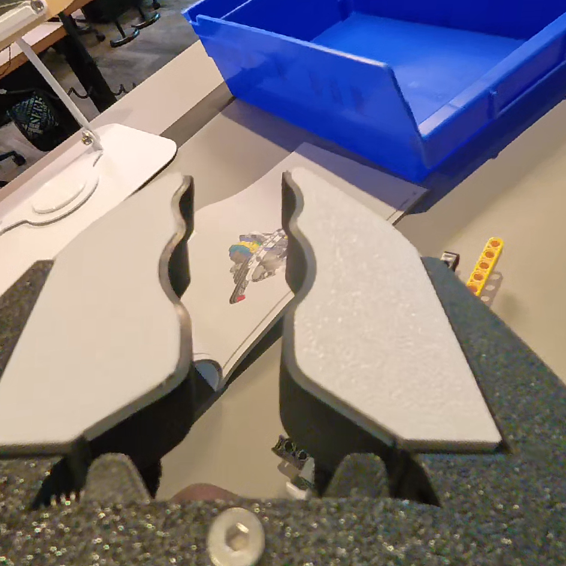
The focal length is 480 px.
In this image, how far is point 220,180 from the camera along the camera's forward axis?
0.419 meters

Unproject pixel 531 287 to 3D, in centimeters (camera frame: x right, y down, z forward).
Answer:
(13.1, -0.1, 27.7)

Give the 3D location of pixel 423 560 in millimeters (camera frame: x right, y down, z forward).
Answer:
(13, 27, 54)

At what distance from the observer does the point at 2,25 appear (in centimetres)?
38.8

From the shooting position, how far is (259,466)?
26.0cm

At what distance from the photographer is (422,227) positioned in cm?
32.2

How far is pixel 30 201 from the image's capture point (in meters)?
0.477

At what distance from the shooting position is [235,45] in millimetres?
400

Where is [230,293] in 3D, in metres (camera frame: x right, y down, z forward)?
(-0.036, 0.003, 0.313)

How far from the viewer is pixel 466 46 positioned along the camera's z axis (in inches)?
16.90

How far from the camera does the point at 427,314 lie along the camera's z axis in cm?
8.6

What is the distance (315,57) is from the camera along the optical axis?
0.314m
